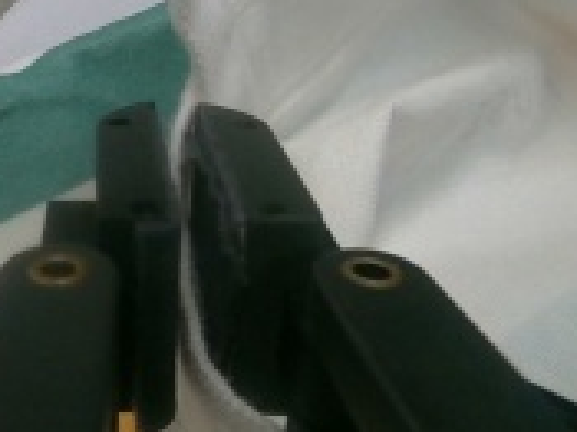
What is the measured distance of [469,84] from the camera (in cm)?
18.8

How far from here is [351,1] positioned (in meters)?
0.17

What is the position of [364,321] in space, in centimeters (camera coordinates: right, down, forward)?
(0.7, 1.1, 7.4)

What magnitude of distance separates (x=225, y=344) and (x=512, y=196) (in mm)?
111

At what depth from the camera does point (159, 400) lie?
0.284 feet

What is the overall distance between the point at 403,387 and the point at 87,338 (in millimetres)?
29

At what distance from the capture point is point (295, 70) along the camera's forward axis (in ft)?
0.56

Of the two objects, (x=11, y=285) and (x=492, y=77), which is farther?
(x=492, y=77)

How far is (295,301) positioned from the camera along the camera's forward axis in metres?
0.09

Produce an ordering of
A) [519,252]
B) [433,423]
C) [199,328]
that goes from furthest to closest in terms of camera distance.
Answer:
[519,252] → [199,328] → [433,423]

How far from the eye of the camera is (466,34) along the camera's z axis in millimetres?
190

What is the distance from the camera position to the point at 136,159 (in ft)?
0.32

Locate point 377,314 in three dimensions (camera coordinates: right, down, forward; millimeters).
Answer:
(8, 10, 76)

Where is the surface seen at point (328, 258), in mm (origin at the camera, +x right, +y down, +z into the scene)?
(4, 5, 84)

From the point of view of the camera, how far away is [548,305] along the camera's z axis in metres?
0.16

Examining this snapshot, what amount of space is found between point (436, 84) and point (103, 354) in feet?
0.45

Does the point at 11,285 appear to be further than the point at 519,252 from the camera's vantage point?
No

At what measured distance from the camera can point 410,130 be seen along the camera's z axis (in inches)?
6.98

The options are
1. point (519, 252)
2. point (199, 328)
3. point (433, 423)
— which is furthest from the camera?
point (519, 252)

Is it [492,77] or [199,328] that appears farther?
[492,77]

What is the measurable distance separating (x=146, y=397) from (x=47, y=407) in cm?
2.9

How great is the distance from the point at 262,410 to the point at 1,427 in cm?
4.2
